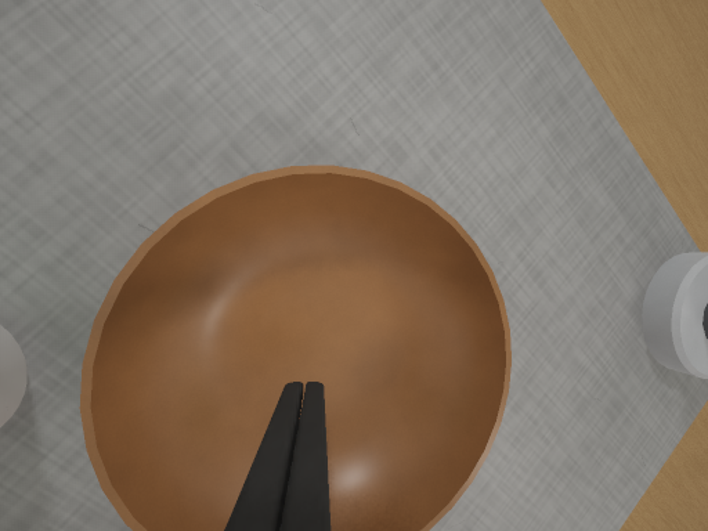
Depth of the surface at <685, 331> from the viewer?
A) 8 inches B) 1 inch C) 2 inches D) 4 inches
Answer: A) 8 inches
Say the depth of the surface at <53, 90>.
A) 1 inch B) 2 inches C) 5 inches D) 3 inches
Answer: C) 5 inches
The surface at <445, 235> is how far from the camera?
A) 8 inches B) 5 inches
Answer: B) 5 inches
